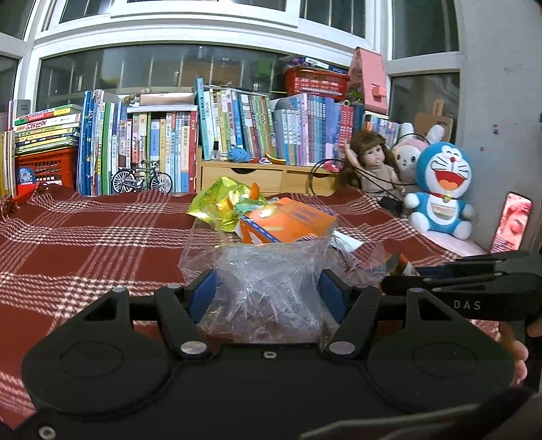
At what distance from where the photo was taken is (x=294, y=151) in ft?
2.410

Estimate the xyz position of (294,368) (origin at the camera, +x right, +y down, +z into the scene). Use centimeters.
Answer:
(0.6, 3.8, 5.3)

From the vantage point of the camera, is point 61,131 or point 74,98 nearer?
point 61,131

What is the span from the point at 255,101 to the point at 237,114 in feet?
0.225

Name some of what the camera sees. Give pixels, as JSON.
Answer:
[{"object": "crumpled clear plastic bag", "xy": [264, 281]}]

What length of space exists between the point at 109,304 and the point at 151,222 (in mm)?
384

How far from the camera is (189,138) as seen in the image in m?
0.641

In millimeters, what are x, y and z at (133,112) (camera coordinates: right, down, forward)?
(-370, -272, 576)

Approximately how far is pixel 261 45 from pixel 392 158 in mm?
586

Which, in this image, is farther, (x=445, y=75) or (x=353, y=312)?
(x=445, y=75)

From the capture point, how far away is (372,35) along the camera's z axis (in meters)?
0.803

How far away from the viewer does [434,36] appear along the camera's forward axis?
0.612 meters

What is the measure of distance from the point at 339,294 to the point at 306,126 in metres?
0.698

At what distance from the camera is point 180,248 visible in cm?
35.5

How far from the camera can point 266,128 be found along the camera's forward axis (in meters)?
0.740

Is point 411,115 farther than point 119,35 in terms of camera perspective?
Yes

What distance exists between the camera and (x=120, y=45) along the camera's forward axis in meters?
0.637

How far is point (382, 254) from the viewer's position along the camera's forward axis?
1.303 feet
